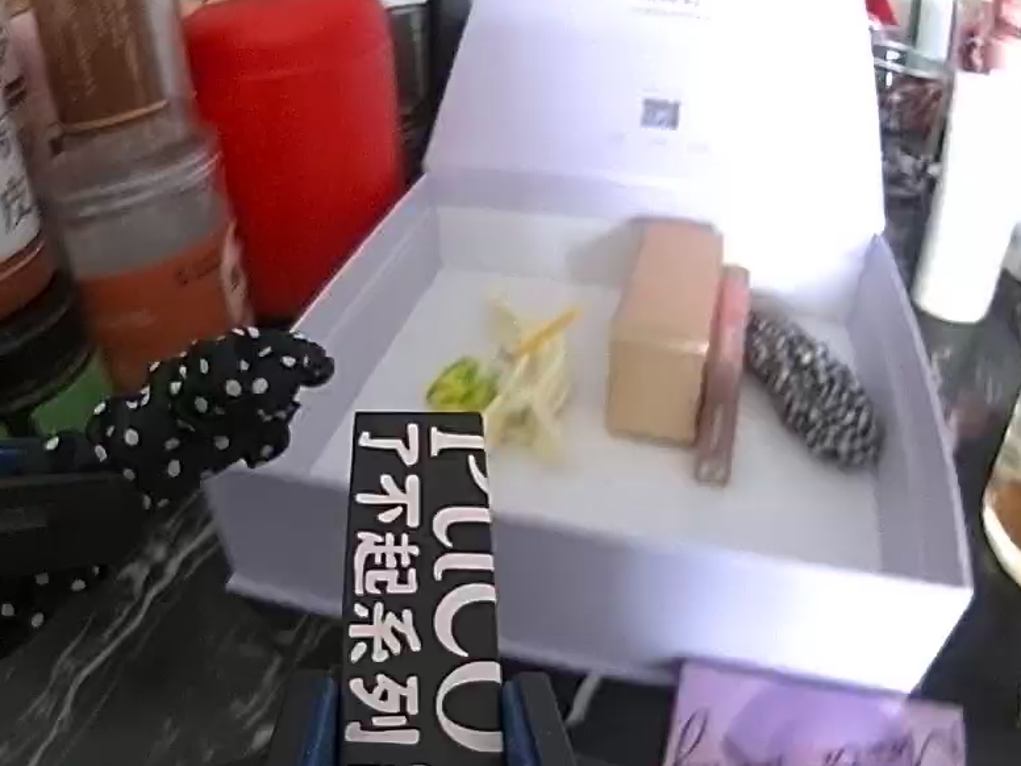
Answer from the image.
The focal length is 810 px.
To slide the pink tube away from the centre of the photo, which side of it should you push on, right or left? left
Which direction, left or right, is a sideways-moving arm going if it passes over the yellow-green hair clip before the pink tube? right
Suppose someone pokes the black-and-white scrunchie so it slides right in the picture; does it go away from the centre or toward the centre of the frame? away from the centre
